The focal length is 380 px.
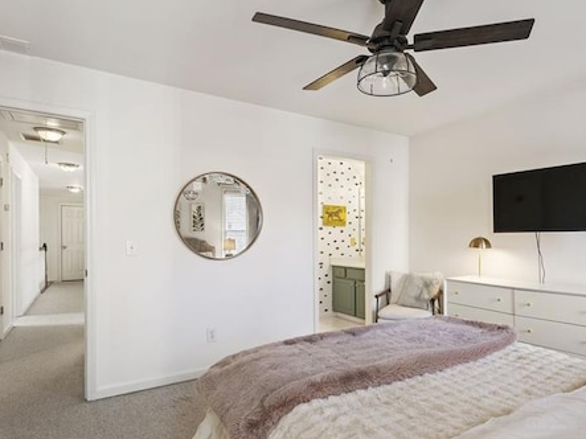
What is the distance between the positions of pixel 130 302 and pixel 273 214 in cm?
142

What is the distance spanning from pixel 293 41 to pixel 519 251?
266 cm

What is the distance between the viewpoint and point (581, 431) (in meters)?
0.82

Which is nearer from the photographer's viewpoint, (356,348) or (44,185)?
(356,348)

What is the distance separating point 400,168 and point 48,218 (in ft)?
31.1

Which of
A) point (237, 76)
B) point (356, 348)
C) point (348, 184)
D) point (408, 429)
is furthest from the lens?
point (348, 184)

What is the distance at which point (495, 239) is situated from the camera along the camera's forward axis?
353 centimetres

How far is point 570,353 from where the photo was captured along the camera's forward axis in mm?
2473

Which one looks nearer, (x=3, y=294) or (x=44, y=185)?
(x=3, y=294)

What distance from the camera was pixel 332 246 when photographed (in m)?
5.79

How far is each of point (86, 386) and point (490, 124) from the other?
416cm

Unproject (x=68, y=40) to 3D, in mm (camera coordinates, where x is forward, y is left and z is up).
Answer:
(2717, 1389, 1120)

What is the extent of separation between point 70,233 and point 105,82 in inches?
345

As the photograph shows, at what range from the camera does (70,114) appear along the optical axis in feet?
10.1

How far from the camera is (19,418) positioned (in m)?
2.73

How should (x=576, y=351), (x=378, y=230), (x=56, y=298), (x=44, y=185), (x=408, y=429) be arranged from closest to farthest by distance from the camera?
(x=408, y=429), (x=576, y=351), (x=378, y=230), (x=56, y=298), (x=44, y=185)

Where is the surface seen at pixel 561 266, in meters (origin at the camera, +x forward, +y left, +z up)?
(2.98, -2.30, -0.40)

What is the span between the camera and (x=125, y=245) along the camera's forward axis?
319 cm

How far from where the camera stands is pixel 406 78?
199 cm

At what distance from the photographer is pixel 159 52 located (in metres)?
2.80

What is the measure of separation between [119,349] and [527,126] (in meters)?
3.93

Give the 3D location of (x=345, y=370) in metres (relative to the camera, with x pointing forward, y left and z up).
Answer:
(1.43, -0.21, -0.58)

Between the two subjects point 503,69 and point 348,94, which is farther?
point 348,94
